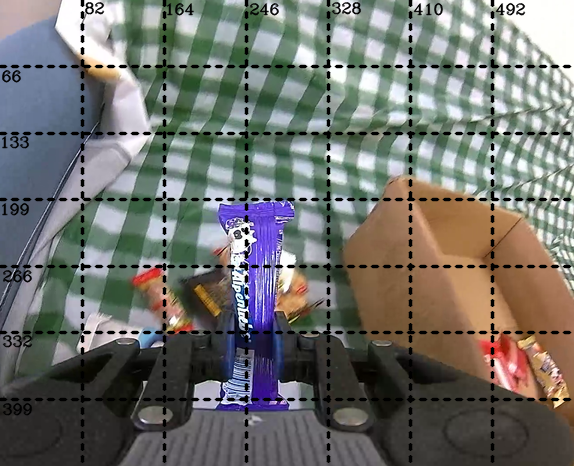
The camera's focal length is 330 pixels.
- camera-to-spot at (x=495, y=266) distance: 469 mm
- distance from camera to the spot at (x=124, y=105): 332 mm
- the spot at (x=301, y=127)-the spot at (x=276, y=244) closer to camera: the spot at (x=276, y=244)
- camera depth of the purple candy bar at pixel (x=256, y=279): 145 mm
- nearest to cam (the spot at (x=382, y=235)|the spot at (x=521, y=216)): the spot at (x=382, y=235)
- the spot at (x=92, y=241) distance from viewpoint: 291 mm
